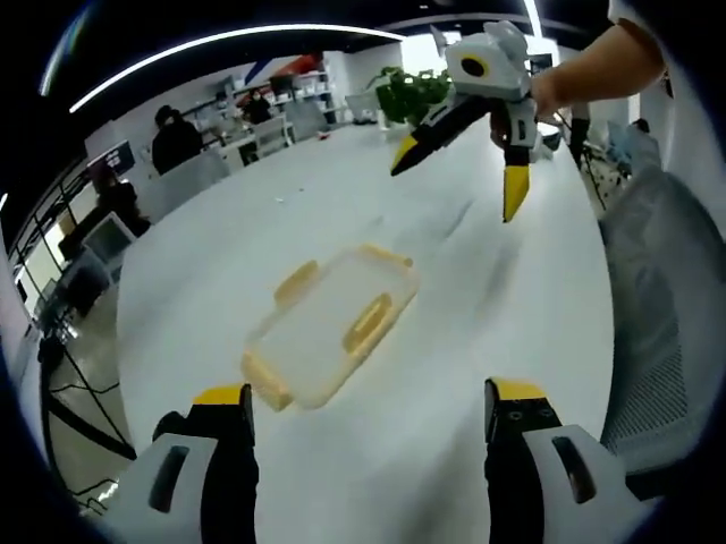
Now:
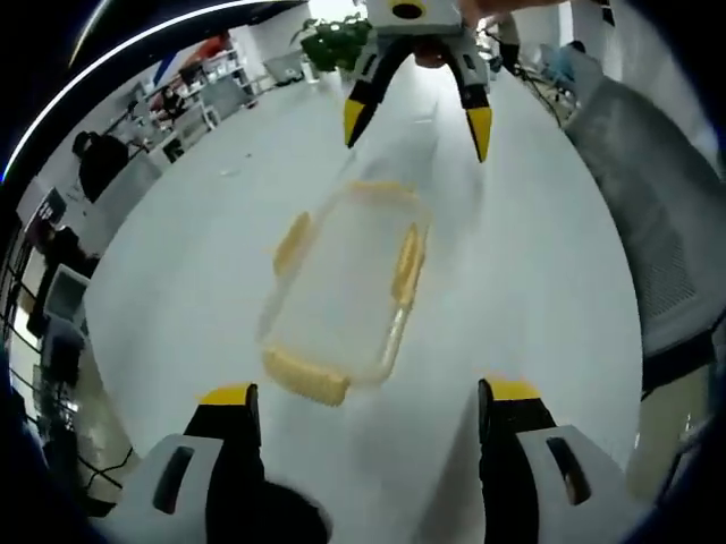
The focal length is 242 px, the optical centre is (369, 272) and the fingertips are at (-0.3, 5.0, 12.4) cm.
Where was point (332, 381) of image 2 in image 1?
[280, 392]
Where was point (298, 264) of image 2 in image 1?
[296, 301]
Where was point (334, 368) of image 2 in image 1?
[284, 383]
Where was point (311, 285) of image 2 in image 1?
[298, 319]
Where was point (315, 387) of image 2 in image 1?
[268, 391]
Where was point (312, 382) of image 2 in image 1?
[267, 387]
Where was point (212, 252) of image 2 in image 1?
[240, 265]
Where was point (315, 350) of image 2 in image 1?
[280, 367]
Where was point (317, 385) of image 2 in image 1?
[269, 391]
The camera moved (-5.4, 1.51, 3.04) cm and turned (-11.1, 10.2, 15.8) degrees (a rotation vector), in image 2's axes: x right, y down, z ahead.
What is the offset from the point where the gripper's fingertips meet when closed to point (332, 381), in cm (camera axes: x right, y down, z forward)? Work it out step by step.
In image 1: (280, 392)
Lens distortion: too large to triangulate
Estimated depth ≈ 13.6 cm
Right of the camera ≈ -2.2 cm
Down from the camera ≈ 6.7 cm
Offset = (right, down, depth) − fingertips = (-2.2, 6.7, 13.6) − (-0.3, 5.0, 12.4) = (-1.9, 1.7, 1.2) cm
Would the fingertips close on that exact spot? maybe
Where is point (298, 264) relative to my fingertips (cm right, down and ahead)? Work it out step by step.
In image 1: (296, 301)
Lens distortion: small
Corrected for the turn = (296, 301) rotated by (11.1, -10.2, -15.8) degrees = (253, 281)
Disparity in x = 253 − 298 = -45 px
Pixels from centre = 253 − 369 = -116 px
Depth = (focal length × move right − pixels from centre × move ahead) / disparity = (242 × (-5.4) − (-116) × 3.04) / (-45) = (-1306.8 − (-352.64)) / (-45) = -954.16 / (-45) = 21.2 cm
Right of the camera ≈ -6.4 cm
Down from the camera ≈ -0.7 cm
Offset = (right, down, depth) − fingertips = (-6.4, -0.7, 21.2) − (-0.3, 5.0, 12.4) = (-6.1, -5.7, 8.8) cm
Would the fingertips close on that exact spot? no
